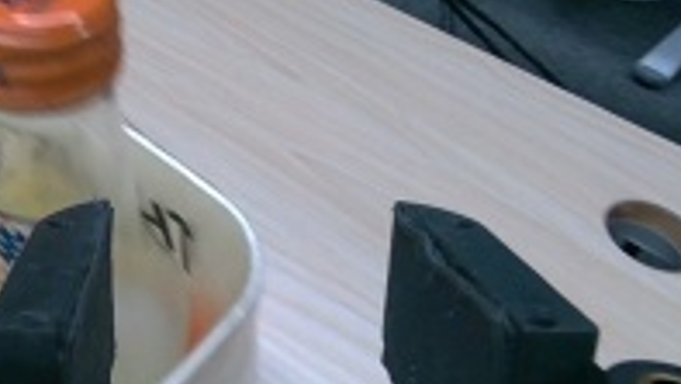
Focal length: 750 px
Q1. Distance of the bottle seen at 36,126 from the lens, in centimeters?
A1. Maybe 11.7 centimetres.

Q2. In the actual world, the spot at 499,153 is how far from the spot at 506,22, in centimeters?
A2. Looks like 138.2 centimetres.

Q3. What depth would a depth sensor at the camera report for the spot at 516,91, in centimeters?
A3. Approximately 49.4 centimetres.

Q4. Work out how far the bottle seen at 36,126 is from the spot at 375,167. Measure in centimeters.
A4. ~31.0 centimetres

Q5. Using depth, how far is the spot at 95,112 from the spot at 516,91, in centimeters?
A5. roughly 40.3 centimetres

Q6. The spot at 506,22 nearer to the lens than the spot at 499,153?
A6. no

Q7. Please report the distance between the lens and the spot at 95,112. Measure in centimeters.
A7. I'd say 12.2 centimetres.

